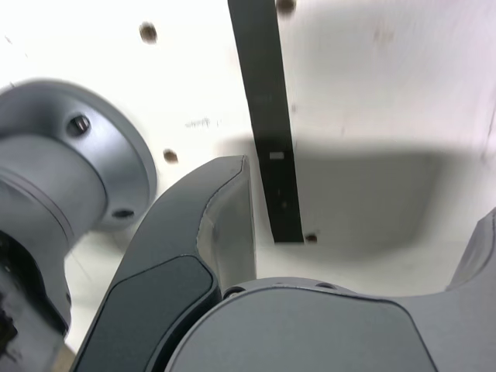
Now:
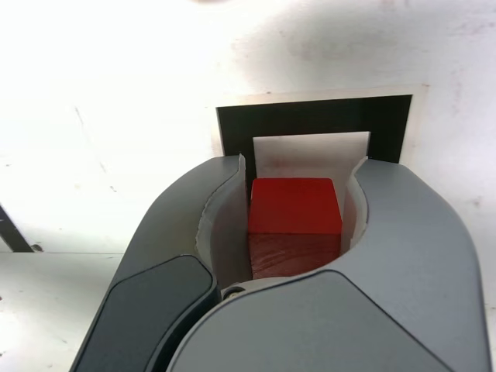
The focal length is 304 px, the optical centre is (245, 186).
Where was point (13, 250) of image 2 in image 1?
[275, 241]
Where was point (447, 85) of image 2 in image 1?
out of view
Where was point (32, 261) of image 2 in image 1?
[291, 254]
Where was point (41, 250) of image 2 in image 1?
[313, 241]
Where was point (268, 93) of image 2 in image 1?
out of view
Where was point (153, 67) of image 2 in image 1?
out of view
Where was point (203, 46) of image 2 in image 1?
out of view
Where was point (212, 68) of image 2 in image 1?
out of view
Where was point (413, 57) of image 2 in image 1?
out of view
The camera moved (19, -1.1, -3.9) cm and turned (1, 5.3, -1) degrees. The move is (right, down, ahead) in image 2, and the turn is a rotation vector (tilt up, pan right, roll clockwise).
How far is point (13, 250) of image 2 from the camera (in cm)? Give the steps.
In image 1: (275, 241)
Lens distortion: small
Without the rotation = (275, 241) rotated by (-1, -5.3, 1) degrees = (246, 246)
Disparity in x = 246 - 13 = 233 px
Pixels from centre = 246 - 245 = 1 px
Depth = (focal length · move right - pixels from centre · move ahead) / disparity = (304 · 19 - 1 · (-3.9)) / 233 = (5776 - (-3.9)) / 233 = 5779.9 / 233 = 24.8 cm
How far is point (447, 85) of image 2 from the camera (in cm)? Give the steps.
In image 1: out of view, so can't triangulate
Depth ≈ 14.2 cm
